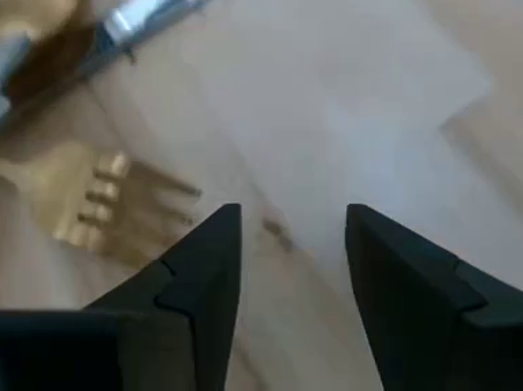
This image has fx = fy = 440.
Judged from the camera's view, is the sentence 'the fork at column 92, row 203 is not on the gripper's right' true or false? true
If a tool sits on the left side of the spoon at column 10, row 2 in the camera's view and pushes it sideways, will the spoon at column 10, row 2 move away from the gripper? no
Would choosing the spoon at column 10, row 2 be an error if the request was for whichever of the spoon at column 10, row 2 and the fork at column 92, row 203 is further left in the image? no
To keep clear of the knife at column 140, row 11, should the operator jog the gripper to the left or right, as seen in the camera image? right
Would a small pan to the right move the knife at column 140, row 11 closer to the edge of the picture? yes
